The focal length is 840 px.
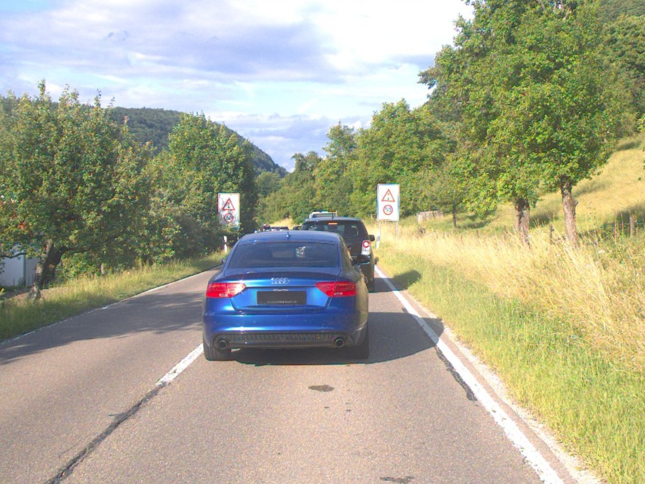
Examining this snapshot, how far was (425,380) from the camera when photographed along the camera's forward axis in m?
8.10

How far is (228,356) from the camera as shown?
360 inches

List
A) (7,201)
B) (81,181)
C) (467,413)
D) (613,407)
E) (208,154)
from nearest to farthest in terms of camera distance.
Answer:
(613,407)
(467,413)
(7,201)
(81,181)
(208,154)

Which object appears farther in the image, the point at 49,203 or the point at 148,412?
the point at 49,203

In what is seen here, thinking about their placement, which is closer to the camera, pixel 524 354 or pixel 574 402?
pixel 574 402

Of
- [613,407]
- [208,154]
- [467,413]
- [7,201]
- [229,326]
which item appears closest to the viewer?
[613,407]

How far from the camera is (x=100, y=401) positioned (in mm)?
7582

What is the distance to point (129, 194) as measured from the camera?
2612 cm

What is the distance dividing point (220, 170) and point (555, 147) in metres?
37.3

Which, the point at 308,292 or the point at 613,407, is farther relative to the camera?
the point at 308,292

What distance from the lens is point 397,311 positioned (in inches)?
568

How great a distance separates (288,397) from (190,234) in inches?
1512

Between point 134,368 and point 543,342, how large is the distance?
4.55 metres

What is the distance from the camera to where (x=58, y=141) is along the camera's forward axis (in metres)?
26.3

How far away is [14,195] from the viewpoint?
82.3ft

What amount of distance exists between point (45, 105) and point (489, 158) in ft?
46.0

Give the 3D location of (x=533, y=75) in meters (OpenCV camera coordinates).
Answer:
(5.38, -4.05, 21.24)

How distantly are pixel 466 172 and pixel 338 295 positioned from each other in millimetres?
18591

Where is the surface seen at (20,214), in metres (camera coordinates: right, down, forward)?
(-8.87, -0.79, 25.36)

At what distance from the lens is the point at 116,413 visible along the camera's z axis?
7.06 meters

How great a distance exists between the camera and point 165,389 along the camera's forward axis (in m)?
7.91

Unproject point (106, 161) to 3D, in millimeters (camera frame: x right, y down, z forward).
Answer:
(-6877, -2455, 27290)

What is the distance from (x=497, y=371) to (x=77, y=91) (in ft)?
67.8
